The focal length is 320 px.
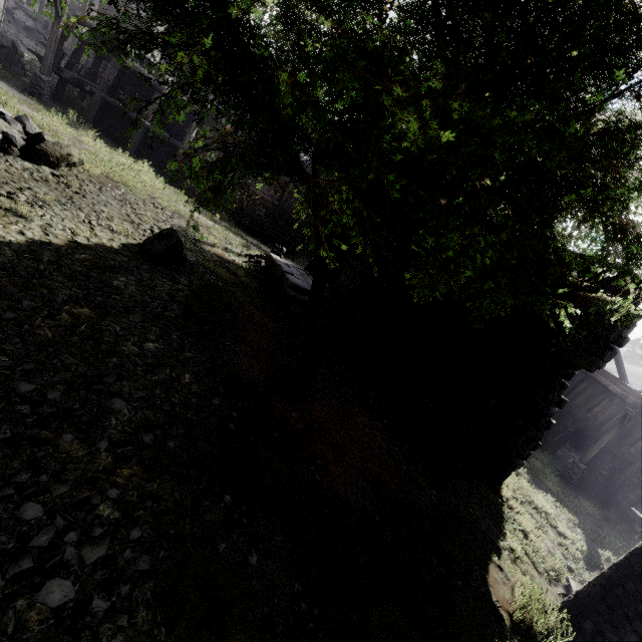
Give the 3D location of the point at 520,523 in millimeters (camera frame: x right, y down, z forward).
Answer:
(6058, 6149, 9766)

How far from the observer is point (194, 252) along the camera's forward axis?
11656 mm

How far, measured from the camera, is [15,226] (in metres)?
6.55

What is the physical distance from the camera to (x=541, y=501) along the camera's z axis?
12.5 m

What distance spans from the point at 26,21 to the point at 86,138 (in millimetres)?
21956

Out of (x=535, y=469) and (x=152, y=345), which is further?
(x=535, y=469)

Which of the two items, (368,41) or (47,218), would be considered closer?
(368,41)

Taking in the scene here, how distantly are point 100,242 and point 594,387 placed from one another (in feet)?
80.5

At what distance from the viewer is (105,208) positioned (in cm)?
996

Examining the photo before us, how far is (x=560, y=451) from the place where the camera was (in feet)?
68.8

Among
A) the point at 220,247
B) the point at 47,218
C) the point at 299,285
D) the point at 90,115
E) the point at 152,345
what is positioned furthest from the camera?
the point at 90,115

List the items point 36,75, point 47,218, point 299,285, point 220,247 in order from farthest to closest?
point 36,75 > point 220,247 > point 299,285 > point 47,218

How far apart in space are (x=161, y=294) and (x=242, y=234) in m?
13.0

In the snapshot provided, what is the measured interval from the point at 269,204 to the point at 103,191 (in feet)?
48.5

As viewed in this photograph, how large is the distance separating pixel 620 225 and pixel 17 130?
14395 mm

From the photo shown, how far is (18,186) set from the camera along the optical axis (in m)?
7.84

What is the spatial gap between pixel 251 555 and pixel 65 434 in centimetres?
270

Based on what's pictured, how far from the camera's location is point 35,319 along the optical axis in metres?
5.02

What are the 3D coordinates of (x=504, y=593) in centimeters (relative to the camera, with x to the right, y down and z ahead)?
(361, 537, 633)

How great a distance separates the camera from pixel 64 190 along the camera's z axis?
30.0 ft

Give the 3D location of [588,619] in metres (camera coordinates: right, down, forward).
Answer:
(4.71, 5.26, 5.66)

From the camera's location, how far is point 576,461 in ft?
53.0

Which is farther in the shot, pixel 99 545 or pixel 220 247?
pixel 220 247
